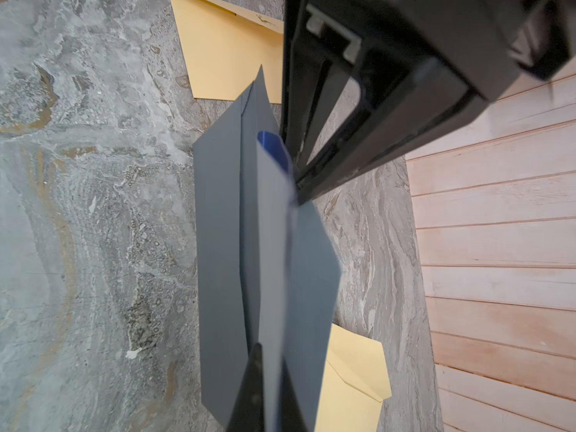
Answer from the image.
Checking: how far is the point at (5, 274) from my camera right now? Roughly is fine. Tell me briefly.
Looks like 6in.
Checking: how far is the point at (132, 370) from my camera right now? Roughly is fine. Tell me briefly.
Looks like 8in.
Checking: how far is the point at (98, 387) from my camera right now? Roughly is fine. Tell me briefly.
Looks like 7in.
